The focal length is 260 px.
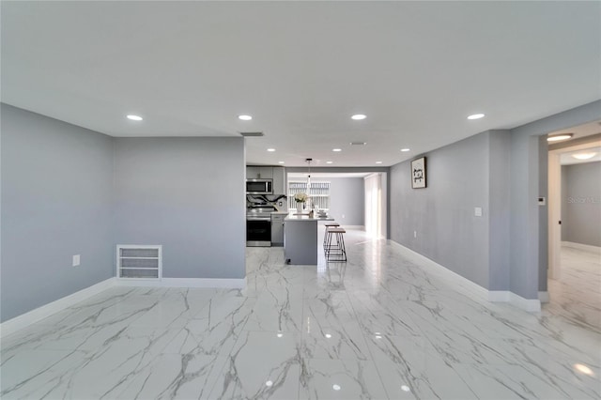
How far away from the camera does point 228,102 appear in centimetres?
234

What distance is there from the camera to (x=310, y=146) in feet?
14.4

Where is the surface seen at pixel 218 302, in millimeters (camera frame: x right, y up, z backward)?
(-1043, -1305, -3238)

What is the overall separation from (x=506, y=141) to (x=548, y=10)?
261 cm

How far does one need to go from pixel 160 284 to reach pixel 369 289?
3100 millimetres

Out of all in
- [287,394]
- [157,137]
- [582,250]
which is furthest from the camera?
[582,250]

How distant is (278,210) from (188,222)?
142 inches

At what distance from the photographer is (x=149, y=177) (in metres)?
3.80

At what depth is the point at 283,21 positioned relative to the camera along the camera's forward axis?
1247mm

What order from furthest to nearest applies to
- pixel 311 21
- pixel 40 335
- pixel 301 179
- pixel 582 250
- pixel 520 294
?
pixel 301 179 → pixel 582 250 → pixel 520 294 → pixel 40 335 → pixel 311 21

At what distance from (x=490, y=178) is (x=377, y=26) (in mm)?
2955

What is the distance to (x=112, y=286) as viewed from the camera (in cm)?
375

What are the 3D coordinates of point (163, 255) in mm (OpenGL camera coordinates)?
(-2036, -832, -3801)

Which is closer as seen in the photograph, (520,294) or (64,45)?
(64,45)

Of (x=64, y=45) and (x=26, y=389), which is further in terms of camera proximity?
(x=26, y=389)

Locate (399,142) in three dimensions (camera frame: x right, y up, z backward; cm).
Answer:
(156, 91, -403)

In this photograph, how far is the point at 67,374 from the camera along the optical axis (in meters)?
1.94

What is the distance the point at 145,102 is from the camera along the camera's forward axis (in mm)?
2367

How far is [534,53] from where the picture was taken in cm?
152

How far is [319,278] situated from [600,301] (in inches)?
146

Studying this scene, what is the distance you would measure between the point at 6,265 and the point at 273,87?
3.08 metres

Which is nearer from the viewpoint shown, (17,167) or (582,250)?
(17,167)

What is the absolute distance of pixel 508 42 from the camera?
4.61ft
